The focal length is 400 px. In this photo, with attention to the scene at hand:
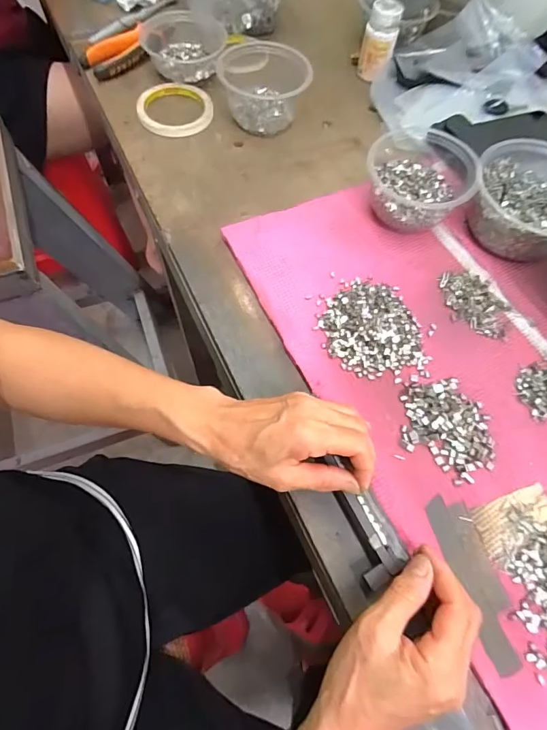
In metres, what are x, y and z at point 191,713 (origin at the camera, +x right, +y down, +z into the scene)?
(-0.091, 0.388, 0.447)

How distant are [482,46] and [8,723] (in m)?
0.891

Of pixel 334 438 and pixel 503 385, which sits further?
pixel 503 385

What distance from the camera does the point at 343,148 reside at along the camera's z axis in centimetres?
52.5

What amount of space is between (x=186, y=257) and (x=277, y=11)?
0.432 m

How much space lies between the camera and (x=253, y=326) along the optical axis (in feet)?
1.351

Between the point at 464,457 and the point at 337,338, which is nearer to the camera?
the point at 464,457

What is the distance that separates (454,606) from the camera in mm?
254

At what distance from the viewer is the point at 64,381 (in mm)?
313

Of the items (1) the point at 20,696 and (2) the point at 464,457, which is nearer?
(1) the point at 20,696

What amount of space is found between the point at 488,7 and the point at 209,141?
443mm

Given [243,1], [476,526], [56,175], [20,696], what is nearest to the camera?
[20,696]

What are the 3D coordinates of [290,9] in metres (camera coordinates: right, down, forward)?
(0.026, -0.533, 0.602)

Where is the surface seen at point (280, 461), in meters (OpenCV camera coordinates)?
(0.005, 0.068, 0.285)

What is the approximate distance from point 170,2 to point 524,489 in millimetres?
815

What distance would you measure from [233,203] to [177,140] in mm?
133

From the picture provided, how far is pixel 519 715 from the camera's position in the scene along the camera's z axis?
27.6 cm

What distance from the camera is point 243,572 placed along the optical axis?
0.557 m

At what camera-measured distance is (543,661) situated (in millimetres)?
288

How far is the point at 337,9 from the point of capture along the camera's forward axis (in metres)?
0.602

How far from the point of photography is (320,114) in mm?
550

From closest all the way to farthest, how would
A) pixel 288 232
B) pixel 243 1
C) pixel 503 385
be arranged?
pixel 503 385 < pixel 288 232 < pixel 243 1

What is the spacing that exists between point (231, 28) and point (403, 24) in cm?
24.8
